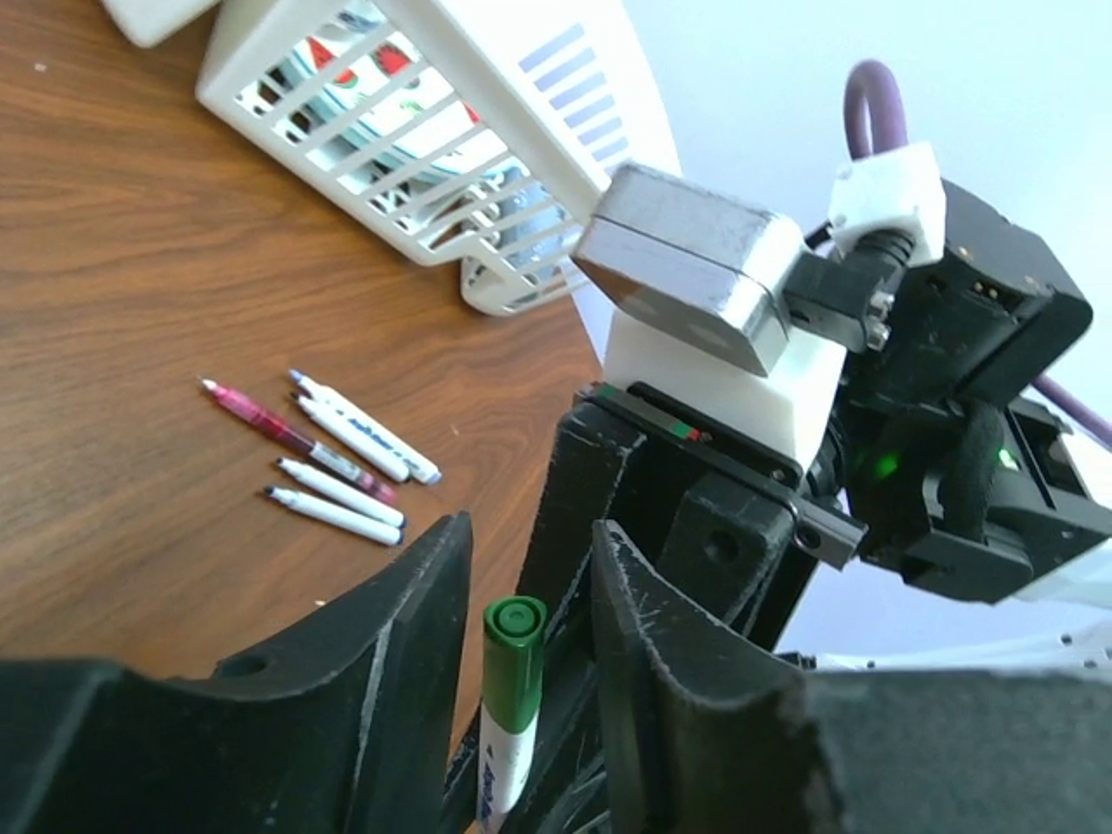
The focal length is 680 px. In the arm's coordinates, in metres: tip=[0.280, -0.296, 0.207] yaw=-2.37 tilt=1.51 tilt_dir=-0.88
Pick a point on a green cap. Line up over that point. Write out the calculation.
Green cap: pixel (515, 617)
Going straight down, the gripper lands at: (95, 679)
Error right in the picture ≈ -0.002 m
Error up in the picture ≈ -0.019 m (measured parallel to the ground, though from here the point appears above the landing spot)
Picture right, in the arm's axes = (cos(yaw), sin(yaw)) = (cos(-2.37), sin(-2.37)) = (-0.717, -0.697)
Picture up, in the arm's axes = (-sin(yaw), cos(yaw)) = (0.697, -0.717)
Move = error right × picture right + error up × picture up = -0.002 × (-0.717, -0.697) + (-0.019) × (0.697, -0.717) = (-0.012, 0.015) m
Goal = tip + move = (0.280, -0.296) + (-0.012, 0.015) = (0.268, -0.281) m
Length of the move = √((-0.012)² + 0.015²) = 0.019 m
Lined up to begin with (within 0.02 m)? 0.019 < 0.02, so yes
